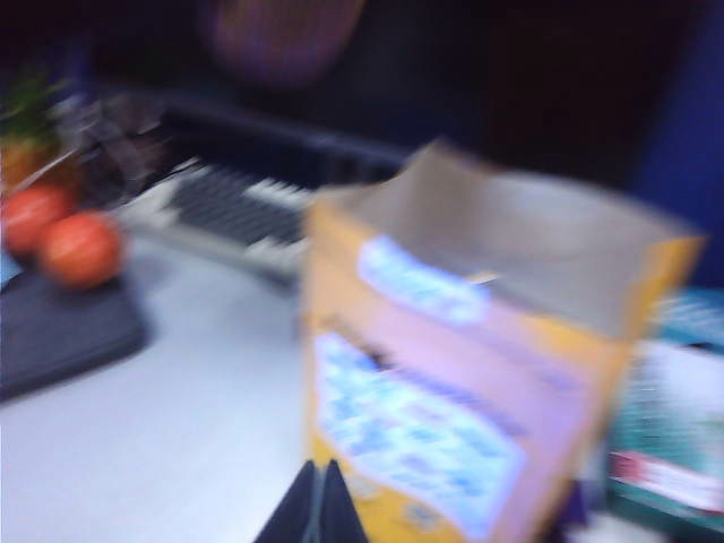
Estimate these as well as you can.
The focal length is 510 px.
<question>What's the camera's distance to the tall yellow paper bag near (x=475, y=375)?</question>
<answer>Somewhere near 22.0 cm.</answer>
<question>How far back from the lens is the spot at (x=98, y=381)?</question>
<answer>Approximately 48.8 cm.</answer>
<question>How big is the depth gap between the spot at (x=282, y=343) and the spot at (x=433, y=276)?</question>
<answer>Just about 35.1 cm.</answer>
<question>From the viewpoint of this shot, is the spot at (x=632, y=154) under 81 cm away?</question>
<answer>yes</answer>
<question>Which one is farther, camera-wise: the spot at (x=439, y=434) or the spot at (x=227, y=172)?</question>
<answer>I think the spot at (x=227, y=172).</answer>
<question>Need depth of the spot at (x=569, y=420) from the camera.</question>
<answer>I'd estimate 20.0 cm.</answer>
